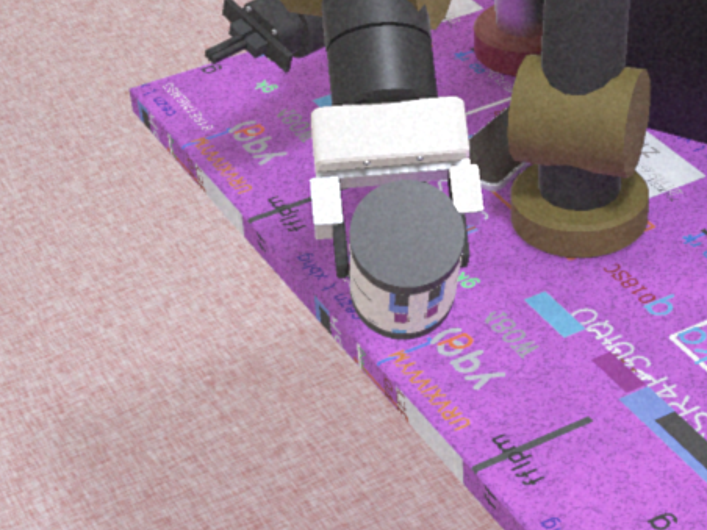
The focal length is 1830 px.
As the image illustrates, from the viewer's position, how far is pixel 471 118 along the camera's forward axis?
1.768m

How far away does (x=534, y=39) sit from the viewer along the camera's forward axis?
181.4 centimetres

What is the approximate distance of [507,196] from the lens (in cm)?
165.5

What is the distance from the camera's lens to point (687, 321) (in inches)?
58.63

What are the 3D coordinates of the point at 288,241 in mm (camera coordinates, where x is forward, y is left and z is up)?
(1621, 57, 21)

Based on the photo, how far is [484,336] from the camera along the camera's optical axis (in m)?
1.492

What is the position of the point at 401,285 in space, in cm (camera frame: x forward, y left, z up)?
(107.9, -2.8, -1.2)

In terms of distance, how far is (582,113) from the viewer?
1.504 m

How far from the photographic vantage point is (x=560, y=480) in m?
1.348

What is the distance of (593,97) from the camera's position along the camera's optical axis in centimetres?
150.2

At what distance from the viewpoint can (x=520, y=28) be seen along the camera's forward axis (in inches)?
71.43
